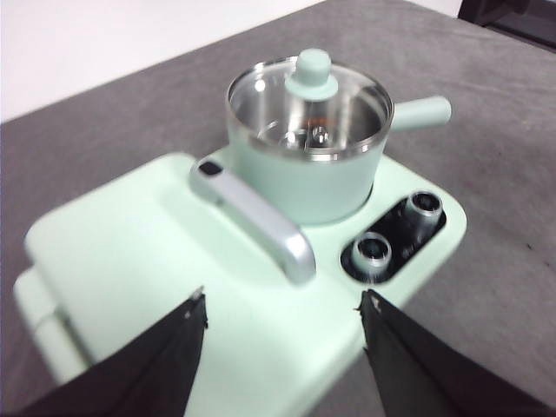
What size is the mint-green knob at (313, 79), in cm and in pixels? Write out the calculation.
Actual span ≈ 4.4 cm
Edge pixels: (304, 99), (327, 54)
Span in pixels = √((327 - 304)² + (99 - 54)²) = 51 px
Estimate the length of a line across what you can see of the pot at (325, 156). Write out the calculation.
Actual span ≈ 15.0 cm
Edge pixels: (267, 62), (374, 170)
Span in pixels = √((374 - 267)² + (170 - 62)²) = 152 px
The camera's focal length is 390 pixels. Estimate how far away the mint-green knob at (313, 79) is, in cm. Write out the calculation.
Depth = focal length · actual span / span in pixels = 390 · 4.4 / 51 = 33.6 cm
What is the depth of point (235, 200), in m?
0.310
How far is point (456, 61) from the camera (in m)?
0.741
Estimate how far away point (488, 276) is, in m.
0.419
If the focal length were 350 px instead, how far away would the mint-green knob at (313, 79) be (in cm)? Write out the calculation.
Depth = focal length · actual span / span in pixels = 350 · 4.4 / 51 = 30.2 cm
